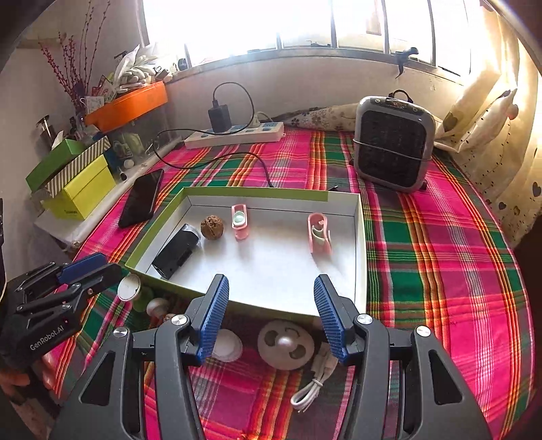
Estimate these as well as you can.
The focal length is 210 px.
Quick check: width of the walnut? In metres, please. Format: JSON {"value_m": 0.029}
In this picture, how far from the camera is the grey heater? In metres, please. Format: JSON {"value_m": 0.232}
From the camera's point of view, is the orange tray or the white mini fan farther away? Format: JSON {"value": "orange tray"}
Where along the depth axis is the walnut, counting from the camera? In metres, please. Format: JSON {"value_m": 0.234}
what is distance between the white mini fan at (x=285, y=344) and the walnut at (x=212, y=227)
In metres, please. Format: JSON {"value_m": 0.152}
